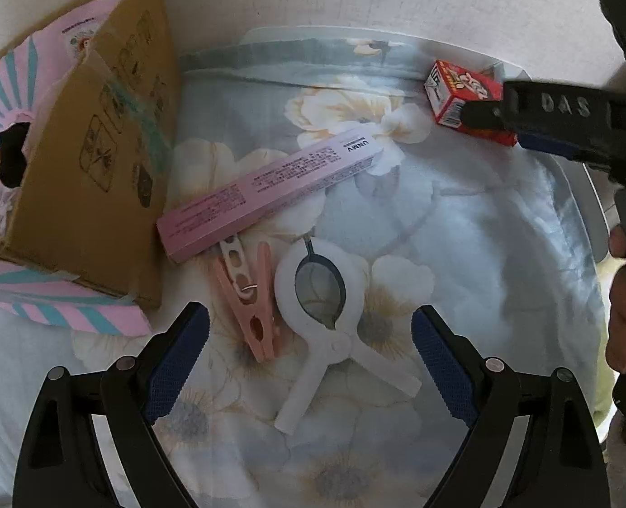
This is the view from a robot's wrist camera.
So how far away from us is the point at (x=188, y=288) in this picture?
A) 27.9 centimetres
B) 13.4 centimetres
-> B
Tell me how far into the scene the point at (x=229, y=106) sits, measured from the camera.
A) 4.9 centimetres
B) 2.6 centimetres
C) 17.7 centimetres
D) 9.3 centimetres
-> C
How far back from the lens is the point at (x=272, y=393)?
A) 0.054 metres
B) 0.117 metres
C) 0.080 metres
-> B
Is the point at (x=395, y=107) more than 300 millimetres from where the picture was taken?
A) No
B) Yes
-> A
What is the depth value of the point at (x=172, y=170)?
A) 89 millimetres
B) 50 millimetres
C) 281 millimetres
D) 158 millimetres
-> D
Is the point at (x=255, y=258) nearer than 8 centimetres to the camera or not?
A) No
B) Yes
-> A
